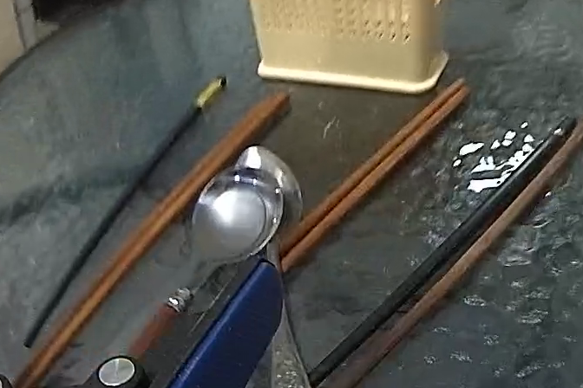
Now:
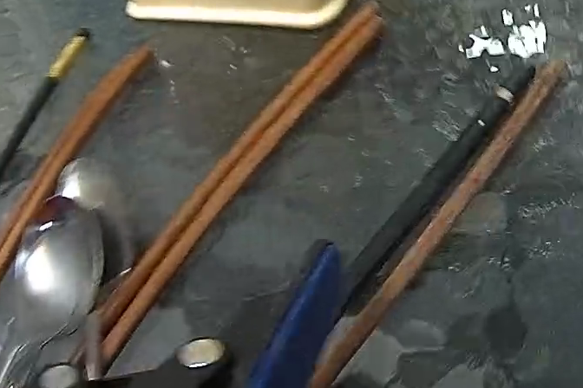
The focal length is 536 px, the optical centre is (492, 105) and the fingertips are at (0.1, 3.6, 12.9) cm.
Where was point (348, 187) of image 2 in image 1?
[444, 194]
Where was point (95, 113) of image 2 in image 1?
[248, 131]
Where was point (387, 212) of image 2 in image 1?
[476, 204]
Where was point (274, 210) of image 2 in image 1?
[395, 201]
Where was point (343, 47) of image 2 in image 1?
[444, 104]
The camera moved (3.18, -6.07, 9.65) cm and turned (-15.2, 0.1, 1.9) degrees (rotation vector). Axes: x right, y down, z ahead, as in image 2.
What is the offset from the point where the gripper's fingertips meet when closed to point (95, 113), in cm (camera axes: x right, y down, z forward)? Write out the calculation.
Same point in image 1: (248, 131)
Lens distortion: too large to triangulate
Depth by eye ≈ 18.9 cm
Right of the camera ≈ -17.5 cm
Down from the camera ≈ 0.4 cm
From the fingertips = (right, down, depth) − fingertips = (-17.5, 0.4, 18.9) − (0.1, 3.6, 12.9) = (-17.6, -3.2, 6.0) cm
If I closed now, would that point be between the fingertips? no
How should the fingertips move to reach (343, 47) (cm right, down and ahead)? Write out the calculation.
Same point in image 1: (444, 104)
Lens distortion: small
With the camera's turn undone = (444, 104) rotated by (15.2, -0.1, -1.9) degrees = (439, -40)
Parallax in x = 439 − 343 = 96 px
Pixels from centre = 439 − 492 = -53 px
Depth = (focal length × move right − pixels from centre × move ahead) ÷ parallax = (536 × 3.18 − (-53) × 9.65) ÷ 96 = (1704.48 − (-511.45)) ÷ 96 = 2215.93 ÷ 96 = 23.1 cm
Right of the camera ≈ -6.6 cm
Down from the camera ≈ -2.6 cm
From the fingertips = (right, down, depth) − fingertips = (-6.6, -2.6, 23.1) − (0.1, 3.6, 12.9) = (-6.7, -6.2, 10.2) cm
If I closed now, would that point be between the fingertips? no
